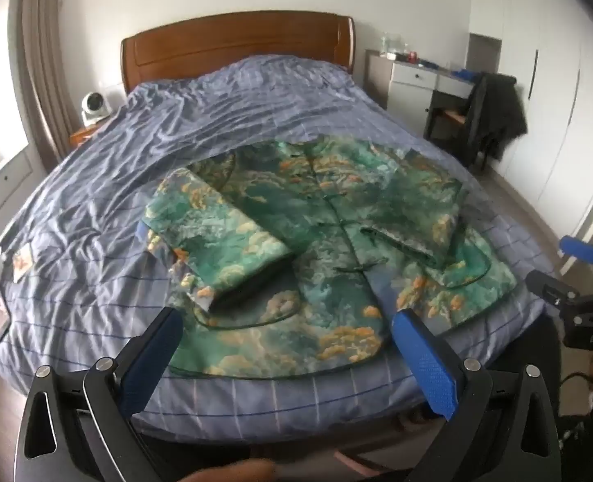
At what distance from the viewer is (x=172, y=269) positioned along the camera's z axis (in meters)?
0.321

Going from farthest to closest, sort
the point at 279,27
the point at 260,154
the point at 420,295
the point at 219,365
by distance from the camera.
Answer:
the point at 279,27, the point at 260,154, the point at 420,295, the point at 219,365

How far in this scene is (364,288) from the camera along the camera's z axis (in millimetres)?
328

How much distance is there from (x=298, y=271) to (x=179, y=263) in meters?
0.168

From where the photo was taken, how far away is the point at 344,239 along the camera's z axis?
39.7cm

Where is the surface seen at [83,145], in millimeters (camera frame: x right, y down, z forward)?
(-983, -443, 798)

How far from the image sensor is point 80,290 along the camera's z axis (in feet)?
1.068

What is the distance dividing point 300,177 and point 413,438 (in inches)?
34.14

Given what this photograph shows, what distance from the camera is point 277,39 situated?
56.56 inches

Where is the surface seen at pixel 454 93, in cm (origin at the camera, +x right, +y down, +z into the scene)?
(134.2, -122.5, 155.1)

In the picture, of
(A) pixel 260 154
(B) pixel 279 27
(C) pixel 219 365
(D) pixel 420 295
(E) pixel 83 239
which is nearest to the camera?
(C) pixel 219 365

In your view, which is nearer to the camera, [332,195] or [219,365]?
[219,365]

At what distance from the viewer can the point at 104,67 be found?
1.313 metres

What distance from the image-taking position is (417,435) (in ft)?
1.884

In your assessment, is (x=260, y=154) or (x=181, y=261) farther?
(x=260, y=154)

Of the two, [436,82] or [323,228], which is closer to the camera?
[323,228]

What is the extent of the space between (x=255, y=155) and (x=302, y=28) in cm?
160.5

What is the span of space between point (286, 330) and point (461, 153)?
2061 millimetres

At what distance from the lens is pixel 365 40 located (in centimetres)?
159.2

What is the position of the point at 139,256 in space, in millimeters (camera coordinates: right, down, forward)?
(-271, 28, 378)

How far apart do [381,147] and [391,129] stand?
0.942 ft

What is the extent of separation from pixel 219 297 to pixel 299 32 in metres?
1.994

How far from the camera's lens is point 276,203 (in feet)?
1.542
